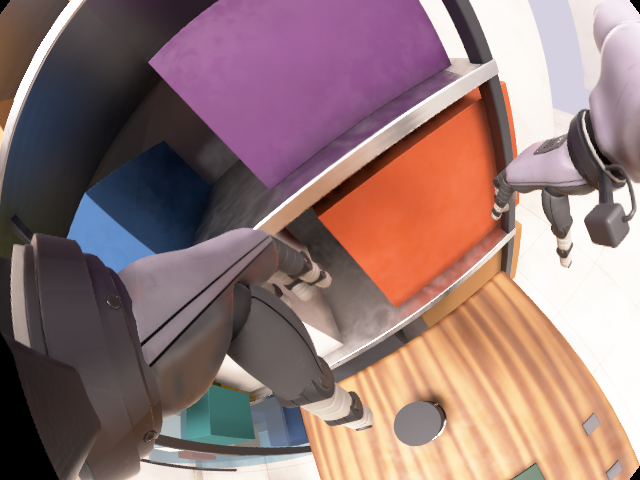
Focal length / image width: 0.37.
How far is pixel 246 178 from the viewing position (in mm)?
506

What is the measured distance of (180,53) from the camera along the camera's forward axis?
204mm

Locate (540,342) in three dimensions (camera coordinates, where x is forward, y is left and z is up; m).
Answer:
(0.253, -0.383, -0.178)

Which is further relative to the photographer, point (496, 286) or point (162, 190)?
point (162, 190)

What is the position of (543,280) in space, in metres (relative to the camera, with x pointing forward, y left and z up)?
(0.863, -1.219, -0.221)

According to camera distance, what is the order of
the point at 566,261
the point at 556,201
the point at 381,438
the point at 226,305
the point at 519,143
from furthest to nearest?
the point at 519,143 → the point at 381,438 → the point at 566,261 → the point at 556,201 → the point at 226,305

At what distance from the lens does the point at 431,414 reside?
0.26 metres

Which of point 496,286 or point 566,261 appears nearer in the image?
point 566,261

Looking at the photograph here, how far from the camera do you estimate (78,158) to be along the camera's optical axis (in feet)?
1.25

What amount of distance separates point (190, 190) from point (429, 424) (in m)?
0.75

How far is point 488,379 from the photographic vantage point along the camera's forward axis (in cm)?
28.2

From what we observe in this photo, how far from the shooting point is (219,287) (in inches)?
2.52

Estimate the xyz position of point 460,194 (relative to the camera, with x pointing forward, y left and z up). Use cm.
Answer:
(44.0, -30.3, 9.8)

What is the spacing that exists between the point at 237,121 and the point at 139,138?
2.049 feet

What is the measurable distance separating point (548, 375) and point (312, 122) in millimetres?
565

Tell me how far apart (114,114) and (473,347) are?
40.40 inches

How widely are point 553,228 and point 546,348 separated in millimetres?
269

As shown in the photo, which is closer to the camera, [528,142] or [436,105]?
[436,105]

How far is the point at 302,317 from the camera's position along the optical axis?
1.728ft

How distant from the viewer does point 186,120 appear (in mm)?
623

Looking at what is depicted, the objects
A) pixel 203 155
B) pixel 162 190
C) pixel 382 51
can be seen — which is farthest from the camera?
pixel 203 155

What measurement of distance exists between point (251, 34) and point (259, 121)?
13.0 centimetres

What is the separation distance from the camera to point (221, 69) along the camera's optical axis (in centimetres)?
23.7
